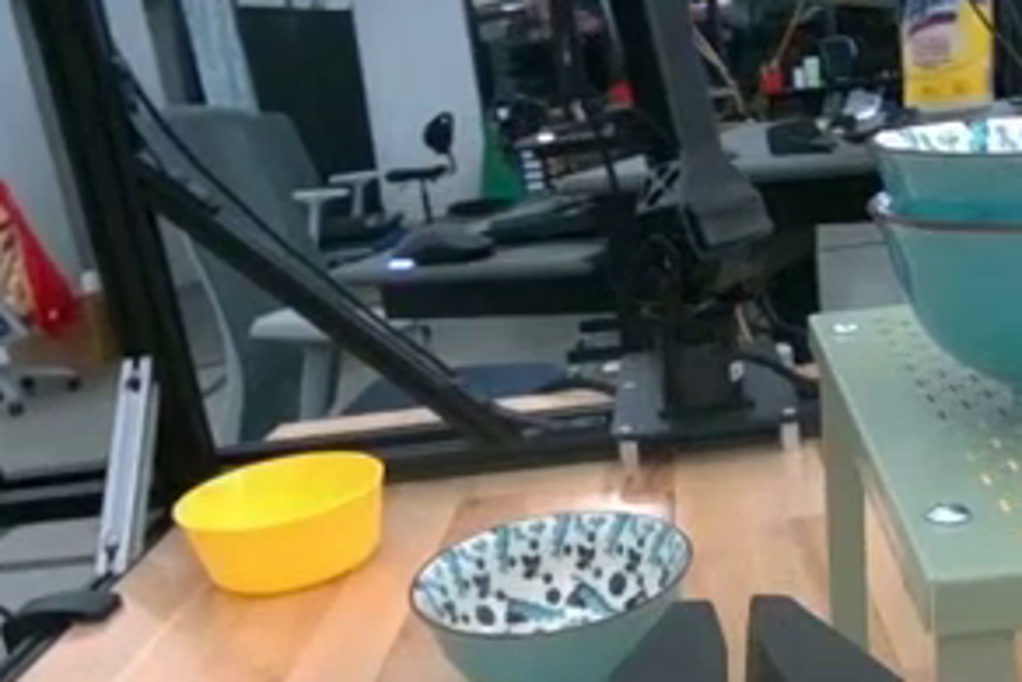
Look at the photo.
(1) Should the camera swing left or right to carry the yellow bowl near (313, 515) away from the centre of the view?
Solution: right
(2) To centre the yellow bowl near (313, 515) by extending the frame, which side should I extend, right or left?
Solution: left
